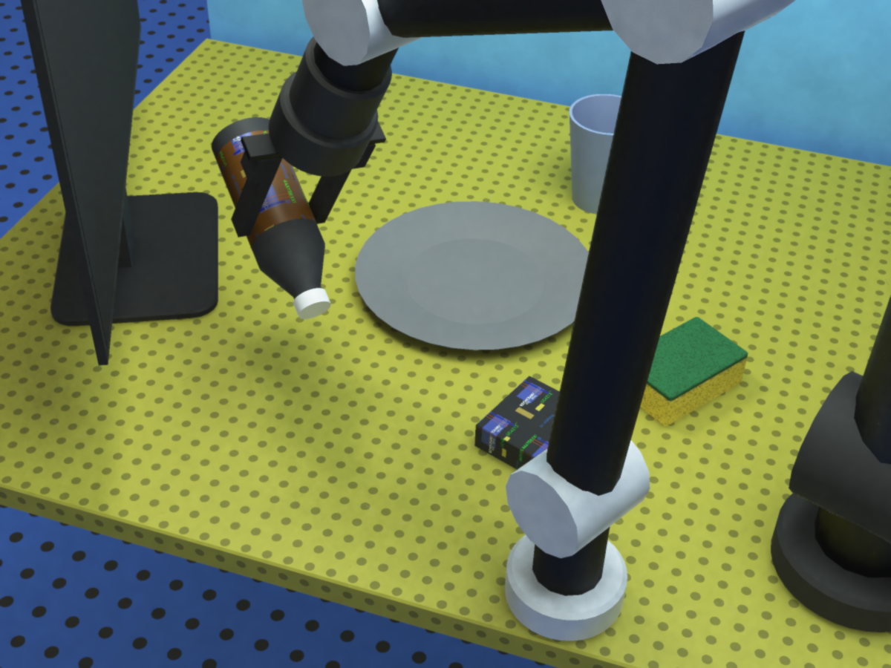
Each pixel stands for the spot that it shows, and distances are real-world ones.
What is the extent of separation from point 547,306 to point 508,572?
37.4 centimetres

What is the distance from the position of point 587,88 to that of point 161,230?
1.966 feet

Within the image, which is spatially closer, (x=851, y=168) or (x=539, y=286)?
(x=539, y=286)

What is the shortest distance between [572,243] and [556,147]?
222mm

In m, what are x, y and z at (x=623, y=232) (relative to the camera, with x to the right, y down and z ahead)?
(0.106, -0.060, 0.749)

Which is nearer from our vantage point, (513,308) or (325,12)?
(325,12)

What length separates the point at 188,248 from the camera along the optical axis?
1.371m

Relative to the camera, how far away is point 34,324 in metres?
1.284

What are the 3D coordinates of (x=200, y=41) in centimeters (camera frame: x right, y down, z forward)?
(-62.3, -74.4, 319.5)

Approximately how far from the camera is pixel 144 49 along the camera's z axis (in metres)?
3.156

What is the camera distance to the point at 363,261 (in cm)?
135.0

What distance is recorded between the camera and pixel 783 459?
116.3cm

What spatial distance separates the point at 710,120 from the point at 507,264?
2.235ft

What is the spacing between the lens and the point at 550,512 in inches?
36.33

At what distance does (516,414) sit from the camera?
1159 mm

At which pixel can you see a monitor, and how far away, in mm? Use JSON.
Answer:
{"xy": [94, 175], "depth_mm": 1063}

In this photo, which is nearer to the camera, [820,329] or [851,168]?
[820,329]

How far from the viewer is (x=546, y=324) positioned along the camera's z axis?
4.200 feet

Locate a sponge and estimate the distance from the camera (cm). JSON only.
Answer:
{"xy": [690, 370], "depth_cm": 119.3}
